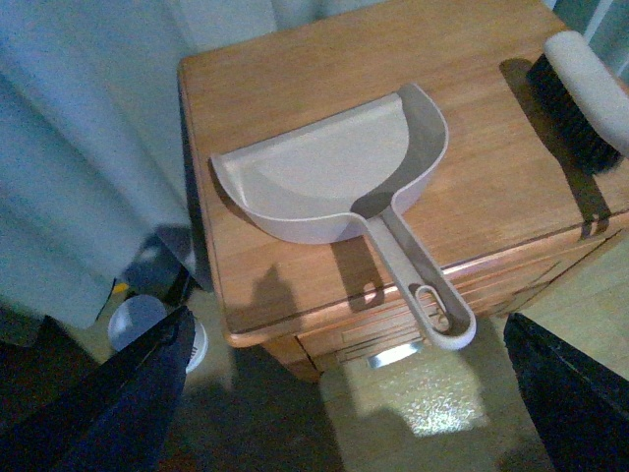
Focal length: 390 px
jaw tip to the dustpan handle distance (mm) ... 189
